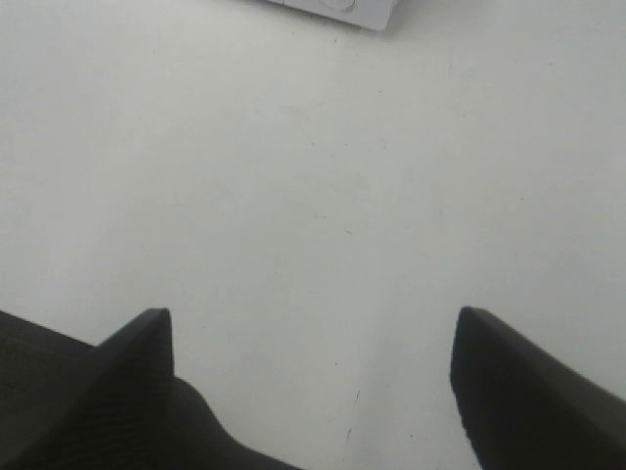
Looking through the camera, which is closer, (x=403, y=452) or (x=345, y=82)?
(x=403, y=452)

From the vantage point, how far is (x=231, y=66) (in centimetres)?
44.2

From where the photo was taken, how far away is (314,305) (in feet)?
1.197

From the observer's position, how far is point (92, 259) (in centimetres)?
37.9

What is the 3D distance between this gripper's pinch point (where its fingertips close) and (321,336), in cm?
24.3

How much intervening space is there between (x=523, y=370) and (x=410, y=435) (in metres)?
0.273

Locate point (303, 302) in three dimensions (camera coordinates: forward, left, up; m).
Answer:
(0.366, 0.007, -0.064)

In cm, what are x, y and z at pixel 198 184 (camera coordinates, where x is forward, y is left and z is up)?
(40.1, 9.4, 2.6)

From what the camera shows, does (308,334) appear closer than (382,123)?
Yes

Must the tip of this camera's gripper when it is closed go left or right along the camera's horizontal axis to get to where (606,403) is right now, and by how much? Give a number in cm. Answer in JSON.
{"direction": "right", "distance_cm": 4.6}

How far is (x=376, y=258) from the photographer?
0.378 metres

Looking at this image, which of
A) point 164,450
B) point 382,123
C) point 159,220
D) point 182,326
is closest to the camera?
point 164,450

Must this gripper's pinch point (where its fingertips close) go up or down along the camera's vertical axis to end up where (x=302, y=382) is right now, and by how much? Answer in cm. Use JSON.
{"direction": "down", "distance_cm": 8.6}

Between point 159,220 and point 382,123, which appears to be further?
point 382,123

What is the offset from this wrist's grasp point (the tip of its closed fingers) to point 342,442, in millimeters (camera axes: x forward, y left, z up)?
(211, -20, -121)

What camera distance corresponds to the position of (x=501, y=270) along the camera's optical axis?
374mm

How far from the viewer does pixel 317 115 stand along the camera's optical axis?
0.424m

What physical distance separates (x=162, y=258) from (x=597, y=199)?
347 mm

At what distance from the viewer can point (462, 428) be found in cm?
33.4

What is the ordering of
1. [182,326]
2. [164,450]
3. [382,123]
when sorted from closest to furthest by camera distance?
[164,450] < [182,326] < [382,123]

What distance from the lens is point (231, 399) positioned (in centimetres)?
34.2

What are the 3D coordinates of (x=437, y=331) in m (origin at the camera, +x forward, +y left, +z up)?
(0.357, -0.091, -0.084)

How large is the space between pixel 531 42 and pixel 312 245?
279mm

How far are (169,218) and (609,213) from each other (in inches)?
13.74

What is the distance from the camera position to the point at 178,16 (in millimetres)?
461

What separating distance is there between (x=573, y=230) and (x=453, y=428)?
17.9 cm

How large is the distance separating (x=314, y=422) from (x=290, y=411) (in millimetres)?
18
